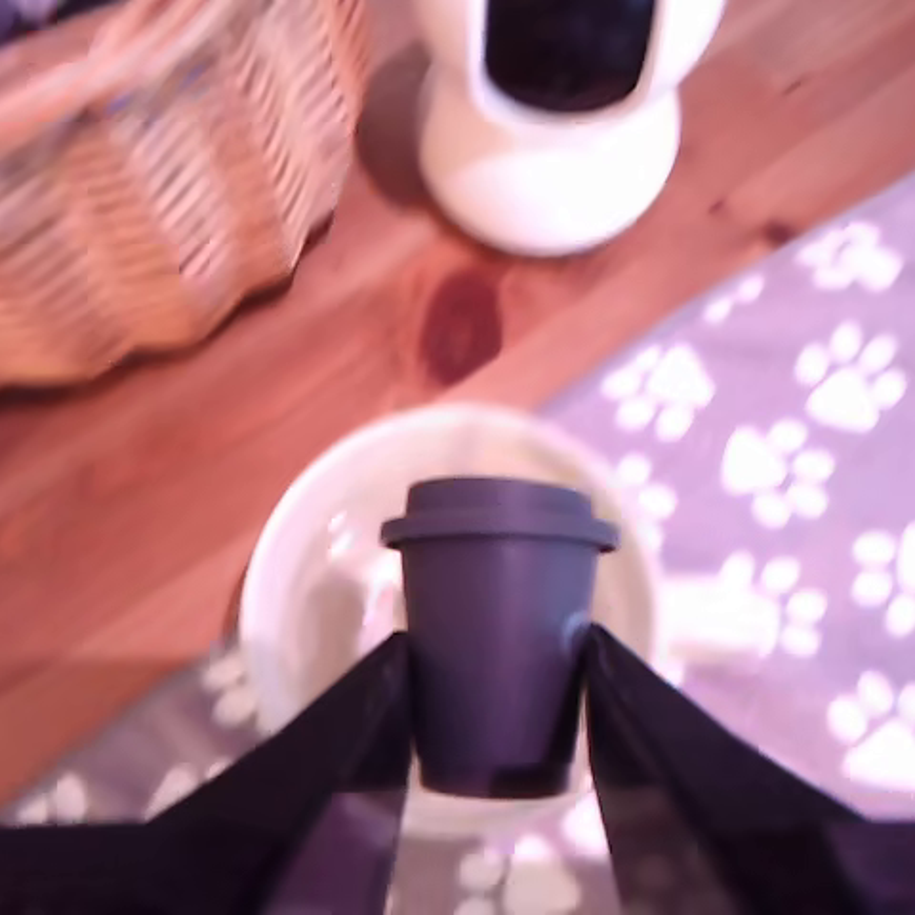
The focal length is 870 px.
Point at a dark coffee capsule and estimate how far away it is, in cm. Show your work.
Pixel: (498, 639)
Edge pixels: (501, 477), (501, 799)
Apparent size = 799 - 477 = 322 px
Actual size ≈ 4.1 cm
Distance = focal length × actual size / apparent size = 870 × 4.1 / 322 = 11.1 cm
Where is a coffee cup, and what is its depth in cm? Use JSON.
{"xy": [302, 572], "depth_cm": 20.7}
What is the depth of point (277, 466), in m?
0.262
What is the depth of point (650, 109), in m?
0.245
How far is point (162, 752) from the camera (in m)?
0.230
